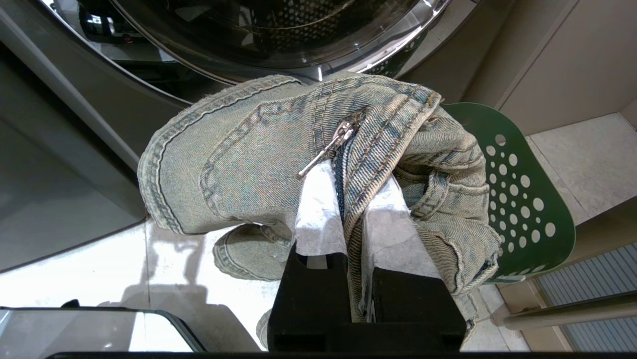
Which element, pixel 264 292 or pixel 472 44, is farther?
pixel 264 292

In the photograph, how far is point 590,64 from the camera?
0.621 metres

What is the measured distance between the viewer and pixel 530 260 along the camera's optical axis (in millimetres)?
467

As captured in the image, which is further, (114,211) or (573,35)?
(114,211)

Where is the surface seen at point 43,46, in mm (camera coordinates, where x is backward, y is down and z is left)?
(-332, -136, 288)

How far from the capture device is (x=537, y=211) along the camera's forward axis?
1.562 ft

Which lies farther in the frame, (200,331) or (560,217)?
(200,331)

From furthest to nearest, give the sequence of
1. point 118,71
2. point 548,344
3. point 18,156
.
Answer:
point 548,344, point 18,156, point 118,71

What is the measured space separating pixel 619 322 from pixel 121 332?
652 mm

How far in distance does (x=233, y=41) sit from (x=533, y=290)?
646mm

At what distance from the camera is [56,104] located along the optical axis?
44.9cm

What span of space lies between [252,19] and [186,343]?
403 millimetres

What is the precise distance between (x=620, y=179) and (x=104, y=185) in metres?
1.185

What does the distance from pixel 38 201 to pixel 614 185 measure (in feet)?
4.111

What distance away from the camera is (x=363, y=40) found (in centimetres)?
44.3

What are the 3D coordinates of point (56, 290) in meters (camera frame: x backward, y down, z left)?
(-0.658, 0.235, 0.547)

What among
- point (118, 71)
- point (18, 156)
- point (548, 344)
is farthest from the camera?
point (548, 344)

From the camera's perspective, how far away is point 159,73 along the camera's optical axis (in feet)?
1.256

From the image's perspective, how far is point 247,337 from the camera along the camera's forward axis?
629 millimetres

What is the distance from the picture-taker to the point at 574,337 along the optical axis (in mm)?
509

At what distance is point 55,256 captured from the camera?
2.268 feet

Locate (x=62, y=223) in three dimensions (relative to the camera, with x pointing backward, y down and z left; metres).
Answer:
(-0.613, 0.088, 0.498)

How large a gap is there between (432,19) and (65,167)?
59.7cm
